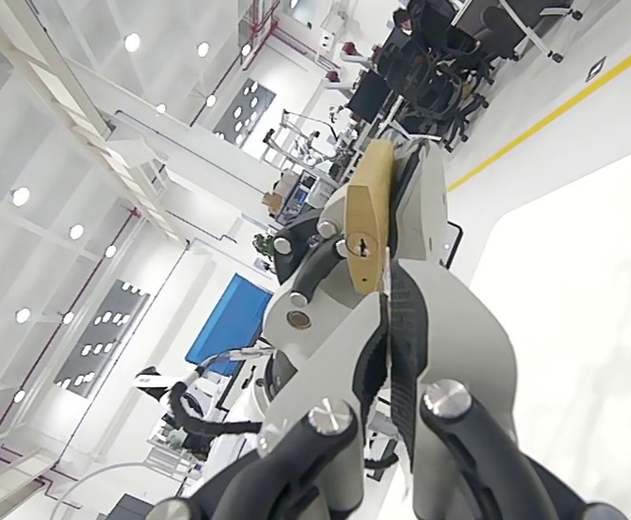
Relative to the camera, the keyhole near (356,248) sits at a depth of 0.20 m.
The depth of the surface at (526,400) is 0.43 m.
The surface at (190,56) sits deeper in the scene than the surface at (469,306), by 7.09 m.
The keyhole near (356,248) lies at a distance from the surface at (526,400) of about 0.34 m.
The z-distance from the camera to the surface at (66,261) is 7.04 m.
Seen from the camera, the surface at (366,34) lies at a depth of 7.39 m.
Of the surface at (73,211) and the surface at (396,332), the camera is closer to the surface at (396,332).
